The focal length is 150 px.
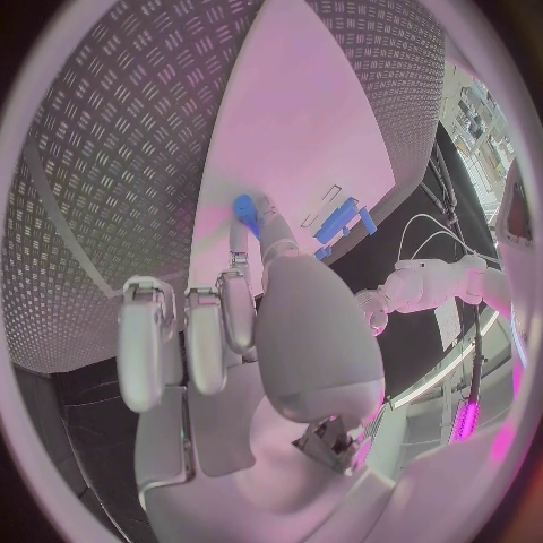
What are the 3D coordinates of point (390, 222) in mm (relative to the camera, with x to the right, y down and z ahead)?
(628, -197, 607)

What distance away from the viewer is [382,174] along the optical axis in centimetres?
18.8

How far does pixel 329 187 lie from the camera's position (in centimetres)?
14.7

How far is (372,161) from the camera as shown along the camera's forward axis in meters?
0.145

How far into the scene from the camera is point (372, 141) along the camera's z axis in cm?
11.6

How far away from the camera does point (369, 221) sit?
23.5 centimetres

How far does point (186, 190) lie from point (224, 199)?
2.7 centimetres

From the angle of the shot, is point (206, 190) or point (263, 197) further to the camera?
point (263, 197)

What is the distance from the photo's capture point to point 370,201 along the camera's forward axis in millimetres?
257

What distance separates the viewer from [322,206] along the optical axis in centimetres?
16.3

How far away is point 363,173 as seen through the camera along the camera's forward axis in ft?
0.523

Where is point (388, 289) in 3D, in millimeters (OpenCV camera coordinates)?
(297, 35, 302)

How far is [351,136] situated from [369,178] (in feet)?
0.349

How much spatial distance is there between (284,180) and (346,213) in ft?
0.307

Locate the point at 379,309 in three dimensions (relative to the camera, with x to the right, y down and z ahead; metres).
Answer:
(0.286, 0.078, 0.321)

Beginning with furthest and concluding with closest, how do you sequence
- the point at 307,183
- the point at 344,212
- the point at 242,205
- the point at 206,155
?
the point at 344,212 > the point at 307,183 > the point at 242,205 > the point at 206,155

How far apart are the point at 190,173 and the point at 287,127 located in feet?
0.206

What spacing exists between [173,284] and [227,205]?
0.365 feet

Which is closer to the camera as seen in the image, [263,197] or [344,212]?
[263,197]

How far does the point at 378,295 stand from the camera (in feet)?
1.077

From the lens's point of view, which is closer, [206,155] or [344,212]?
[206,155]

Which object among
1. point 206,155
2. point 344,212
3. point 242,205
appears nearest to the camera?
point 206,155

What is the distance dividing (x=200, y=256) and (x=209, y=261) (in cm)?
1.6
